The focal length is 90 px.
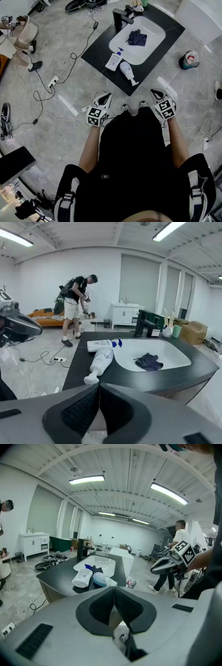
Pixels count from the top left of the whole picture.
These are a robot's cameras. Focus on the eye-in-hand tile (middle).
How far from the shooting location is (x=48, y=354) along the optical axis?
143.3 centimetres

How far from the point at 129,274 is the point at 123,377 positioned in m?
3.44

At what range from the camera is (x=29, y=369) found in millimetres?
1013

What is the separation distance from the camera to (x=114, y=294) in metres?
2.93

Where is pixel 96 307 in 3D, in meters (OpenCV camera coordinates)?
(-0.476, -0.878, 2.990)

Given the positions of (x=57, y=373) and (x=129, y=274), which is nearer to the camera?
(x=57, y=373)

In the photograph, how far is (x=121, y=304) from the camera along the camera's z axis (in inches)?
113.65

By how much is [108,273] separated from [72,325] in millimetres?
2147

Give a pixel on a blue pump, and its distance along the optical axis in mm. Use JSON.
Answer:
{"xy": [99, 344], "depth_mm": 394}

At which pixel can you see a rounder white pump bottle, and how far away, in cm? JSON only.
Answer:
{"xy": [100, 361], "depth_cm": 27.8}

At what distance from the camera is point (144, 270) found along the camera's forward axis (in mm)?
2842

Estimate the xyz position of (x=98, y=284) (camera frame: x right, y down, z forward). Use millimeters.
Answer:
(-398, -1619, 2733)

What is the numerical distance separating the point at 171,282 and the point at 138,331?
3.89m

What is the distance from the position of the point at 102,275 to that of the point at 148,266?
1.73 m

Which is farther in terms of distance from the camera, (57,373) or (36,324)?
(57,373)

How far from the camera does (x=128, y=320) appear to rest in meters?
2.90

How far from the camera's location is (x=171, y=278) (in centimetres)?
299.2

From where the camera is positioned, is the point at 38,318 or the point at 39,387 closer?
the point at 39,387

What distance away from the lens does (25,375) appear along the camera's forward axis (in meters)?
0.89
